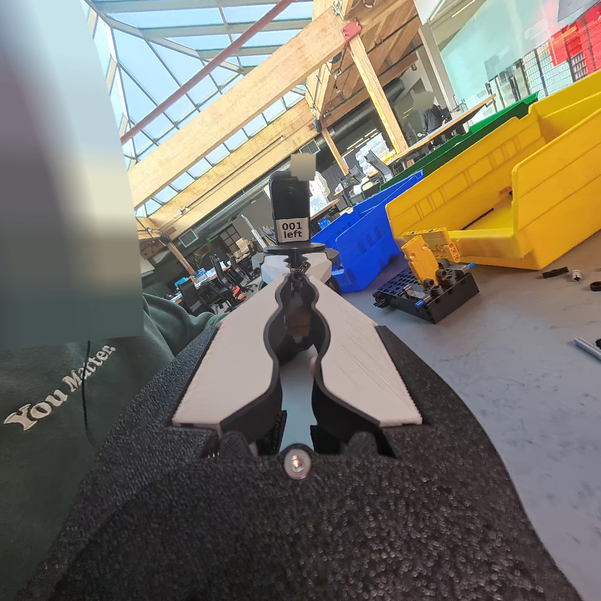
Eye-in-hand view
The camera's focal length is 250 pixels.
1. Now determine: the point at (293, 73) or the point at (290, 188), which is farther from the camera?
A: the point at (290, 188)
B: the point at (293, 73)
B: the point at (293, 73)
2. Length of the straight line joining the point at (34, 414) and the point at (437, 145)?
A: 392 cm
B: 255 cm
A: 392 cm
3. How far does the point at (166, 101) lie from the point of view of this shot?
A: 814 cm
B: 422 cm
B: 422 cm
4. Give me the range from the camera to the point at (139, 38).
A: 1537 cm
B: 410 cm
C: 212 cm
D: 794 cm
B: 410 cm
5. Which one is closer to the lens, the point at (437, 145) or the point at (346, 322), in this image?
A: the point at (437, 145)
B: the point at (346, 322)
B: the point at (346, 322)
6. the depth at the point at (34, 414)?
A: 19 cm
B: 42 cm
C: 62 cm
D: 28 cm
A: 19 cm
